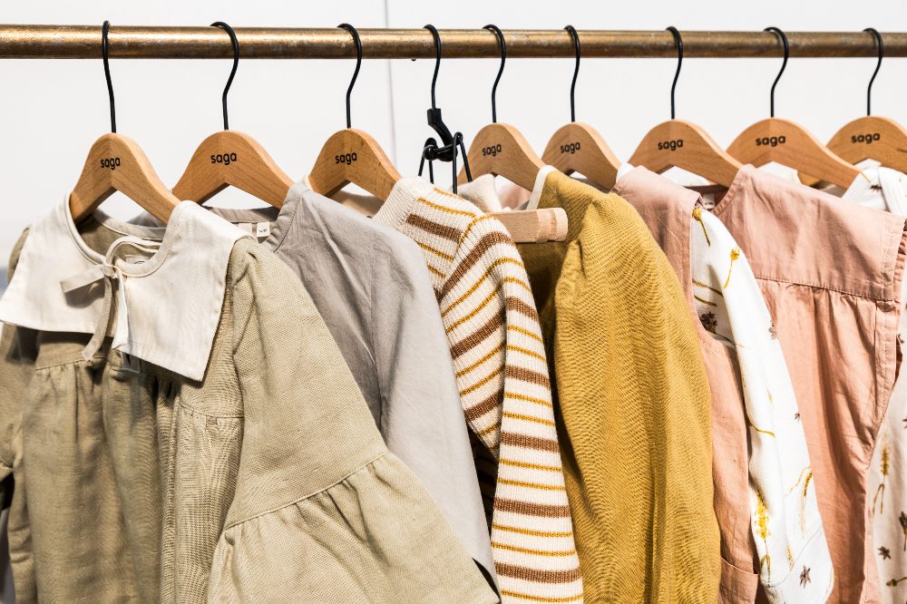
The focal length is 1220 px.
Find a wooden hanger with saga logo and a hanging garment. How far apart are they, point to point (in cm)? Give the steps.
Wooden hanger with saga logo: pixel (118, 168), depth ~ 109.0 cm
Hanging garment: pixel (740, 404), depth ~ 109.8 cm
Difference across the image ~ 59.5 cm
Depth difference = 109.8 - 109.0 = 0.8 cm
Distance = sqrt(difference across the image**2 + depth difference**2) = sqrt(59.5**2 + 0.8**2) = 59.5 cm
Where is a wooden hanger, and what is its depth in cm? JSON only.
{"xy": [513, 168], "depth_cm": 121.5}
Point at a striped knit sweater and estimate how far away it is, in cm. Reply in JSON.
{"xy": [498, 385], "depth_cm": 103.2}
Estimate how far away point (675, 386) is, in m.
1.02
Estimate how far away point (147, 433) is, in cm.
106.9
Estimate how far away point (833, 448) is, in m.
1.19
